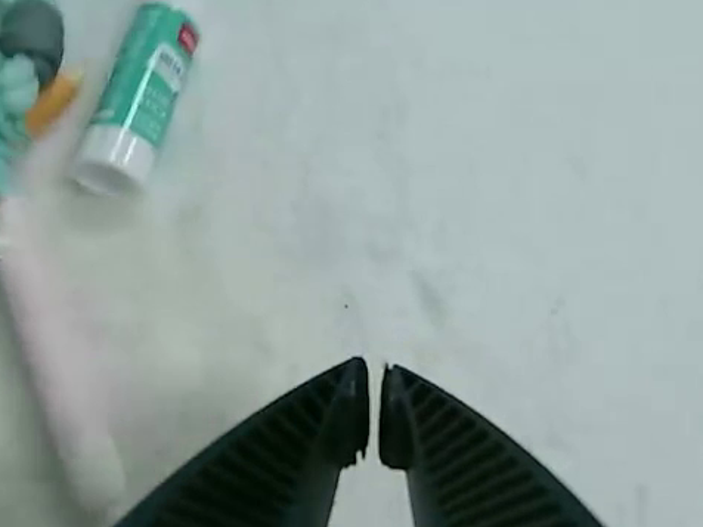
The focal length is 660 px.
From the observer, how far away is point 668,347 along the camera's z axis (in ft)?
0.715

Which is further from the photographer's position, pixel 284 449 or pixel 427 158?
pixel 427 158

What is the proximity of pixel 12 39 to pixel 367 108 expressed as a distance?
0.114 metres

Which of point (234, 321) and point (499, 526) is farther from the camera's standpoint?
point (234, 321)

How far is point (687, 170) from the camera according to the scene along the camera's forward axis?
9.63 inches

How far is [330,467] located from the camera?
115 mm

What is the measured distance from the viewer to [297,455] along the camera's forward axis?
10.6 cm

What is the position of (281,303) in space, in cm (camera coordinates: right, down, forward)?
(-2.2, 1.3, 21.1)

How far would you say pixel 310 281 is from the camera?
0.215 metres

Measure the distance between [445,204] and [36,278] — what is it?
0.425 ft

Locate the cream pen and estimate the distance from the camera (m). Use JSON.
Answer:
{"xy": [53, 344], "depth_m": 0.196}

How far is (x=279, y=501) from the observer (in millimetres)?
95

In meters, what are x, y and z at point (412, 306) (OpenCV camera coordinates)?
(0.020, 0.014, 0.215)

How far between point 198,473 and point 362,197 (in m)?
0.141

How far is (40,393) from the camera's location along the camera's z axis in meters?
0.192

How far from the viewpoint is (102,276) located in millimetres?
207

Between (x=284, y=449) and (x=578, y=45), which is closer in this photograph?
(x=284, y=449)

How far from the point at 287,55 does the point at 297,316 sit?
0.324 feet
